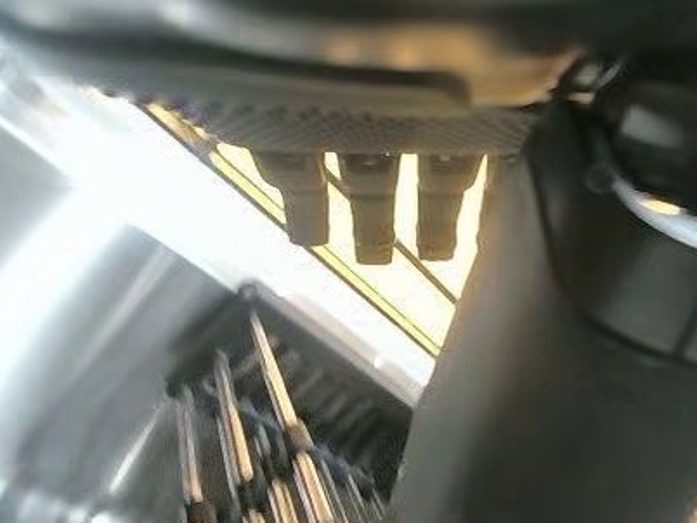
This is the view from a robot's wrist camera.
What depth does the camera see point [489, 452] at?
0.064 m
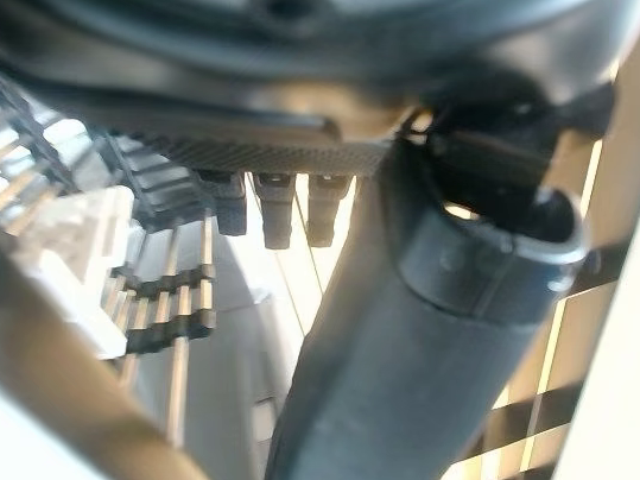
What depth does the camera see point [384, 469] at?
0.069 m
